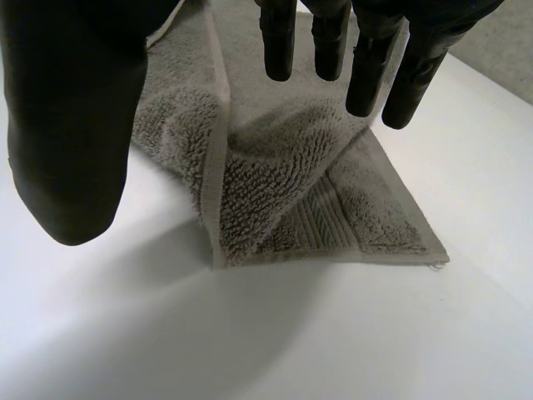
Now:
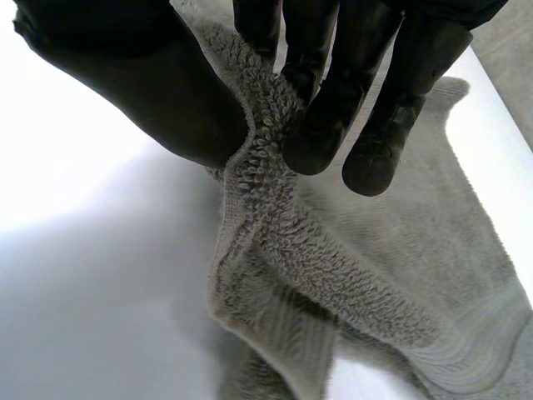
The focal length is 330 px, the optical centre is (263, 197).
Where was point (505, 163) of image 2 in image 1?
[492, 104]
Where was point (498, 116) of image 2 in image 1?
[462, 70]
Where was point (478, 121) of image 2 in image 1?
[452, 79]
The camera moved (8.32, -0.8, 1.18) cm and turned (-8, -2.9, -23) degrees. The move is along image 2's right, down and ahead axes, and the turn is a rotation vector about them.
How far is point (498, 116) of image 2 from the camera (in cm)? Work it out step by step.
Same point in image 1: (462, 70)
Lens distortion: small
With the camera's turn undone = (462, 70) rotated by (8, 2.9, 23) degrees = (543, 111)
Parallax in x = 543 − 498 = 45 px
Pixels from centre = 543 − 263 = 280 px
Depth = (focal length × move right − pixels from centre × move ahead) / parallax = (330 × 8.32 − 280 × 1.18) / 45 = (2745.6 − 330.4) / 45 = 2415.2 / 45 = 53.7 cm
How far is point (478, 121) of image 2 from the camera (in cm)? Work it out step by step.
Same point in image 1: (452, 79)
Lens distortion: small
With the camera's turn undone = (452, 79) rotated by (8, 2.9, 23) degrees = (527, 116)
Parallax in x = 527 − 478 = 49 px
Pixels from centre = 527 − 263 = 264 px
Depth = (focal length × move right − pixels from centre × move ahead) / parallax = (330 × 8.32 − 264 × 1.18) / 49 = (2745.6 − 311.52) / 49 = 2434.08 / 49 = 49.7 cm
